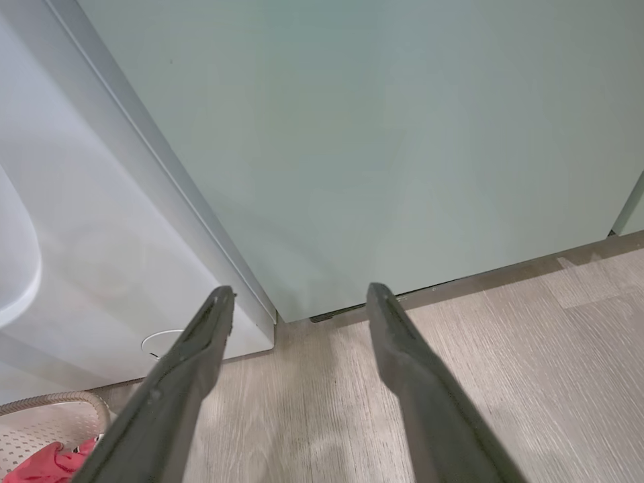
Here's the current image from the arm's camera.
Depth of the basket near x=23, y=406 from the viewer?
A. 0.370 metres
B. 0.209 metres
A
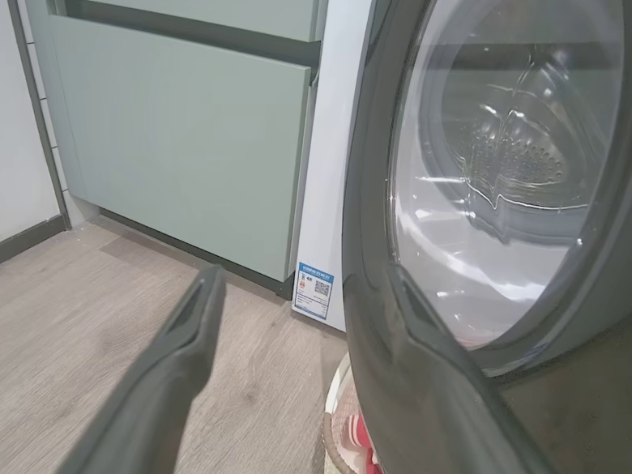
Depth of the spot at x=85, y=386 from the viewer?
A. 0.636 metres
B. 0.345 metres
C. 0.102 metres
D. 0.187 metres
A
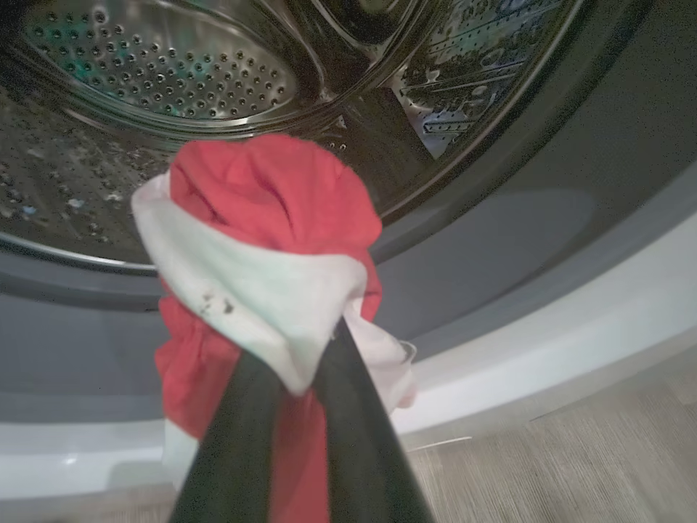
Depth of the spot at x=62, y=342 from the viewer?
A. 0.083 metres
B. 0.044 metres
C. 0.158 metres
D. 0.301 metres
C
